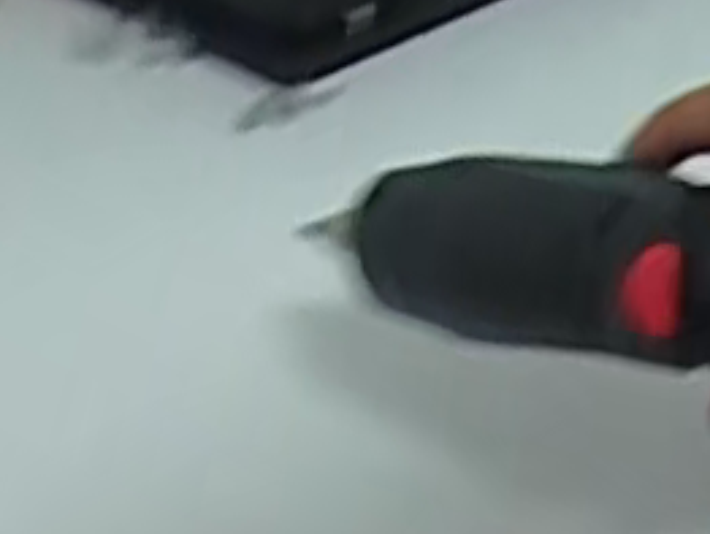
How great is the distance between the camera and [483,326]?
1.144ft

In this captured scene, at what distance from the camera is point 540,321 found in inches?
13.09

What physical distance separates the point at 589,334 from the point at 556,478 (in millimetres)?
50

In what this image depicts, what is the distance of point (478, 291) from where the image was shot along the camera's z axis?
1.136 ft

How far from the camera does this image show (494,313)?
345 mm

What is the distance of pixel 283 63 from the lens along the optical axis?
57.0cm

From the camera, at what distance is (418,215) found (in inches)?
13.93

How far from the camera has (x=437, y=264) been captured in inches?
13.91

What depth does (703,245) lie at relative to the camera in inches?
11.57

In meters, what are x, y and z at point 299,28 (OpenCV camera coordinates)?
(-0.020, -0.087, 0.572)

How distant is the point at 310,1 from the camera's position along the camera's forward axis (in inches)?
22.61

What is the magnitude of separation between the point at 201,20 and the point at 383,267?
243mm

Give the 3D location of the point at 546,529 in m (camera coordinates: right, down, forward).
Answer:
(0.043, 0.059, 0.351)

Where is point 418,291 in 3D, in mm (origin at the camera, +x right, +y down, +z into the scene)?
(15, 6, 361)
